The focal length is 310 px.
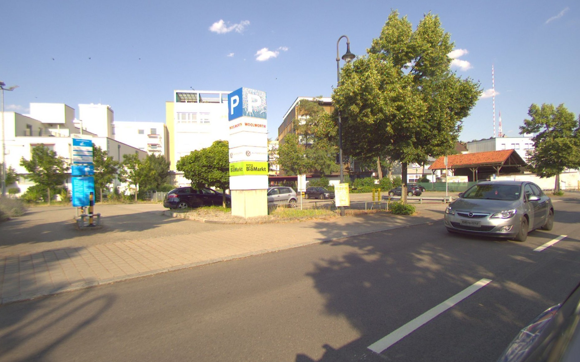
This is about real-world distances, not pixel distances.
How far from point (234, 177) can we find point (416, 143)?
7287 mm

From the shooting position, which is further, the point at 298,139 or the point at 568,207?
the point at 298,139

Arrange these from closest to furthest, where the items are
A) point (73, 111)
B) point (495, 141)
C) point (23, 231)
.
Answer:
point (23, 231), point (73, 111), point (495, 141)

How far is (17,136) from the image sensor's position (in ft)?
139

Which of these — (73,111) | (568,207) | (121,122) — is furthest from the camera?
(121,122)

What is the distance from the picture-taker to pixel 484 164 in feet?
193

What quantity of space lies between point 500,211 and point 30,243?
11.0m

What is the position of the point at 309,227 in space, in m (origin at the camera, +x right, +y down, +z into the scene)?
(0.57, 1.32, 9.17)

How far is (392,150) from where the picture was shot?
12.1 meters

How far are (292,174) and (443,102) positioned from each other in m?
43.3

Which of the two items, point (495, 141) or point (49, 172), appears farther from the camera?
point (495, 141)

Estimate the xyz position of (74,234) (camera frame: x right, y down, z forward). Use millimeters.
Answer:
(-5951, 1422, 8415)

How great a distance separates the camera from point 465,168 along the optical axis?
62663 mm

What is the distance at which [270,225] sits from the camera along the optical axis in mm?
9460

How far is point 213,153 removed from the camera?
14.2m

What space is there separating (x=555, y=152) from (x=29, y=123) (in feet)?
211

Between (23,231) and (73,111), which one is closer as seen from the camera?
(23,231)

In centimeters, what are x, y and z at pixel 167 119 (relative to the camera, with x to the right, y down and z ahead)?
(-2875, -1391, 7142)

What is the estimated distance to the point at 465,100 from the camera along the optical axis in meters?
11.9

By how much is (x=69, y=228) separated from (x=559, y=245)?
1362cm

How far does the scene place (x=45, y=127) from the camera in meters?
49.9

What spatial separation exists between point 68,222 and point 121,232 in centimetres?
549

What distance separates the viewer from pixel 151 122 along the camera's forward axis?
67.6 meters
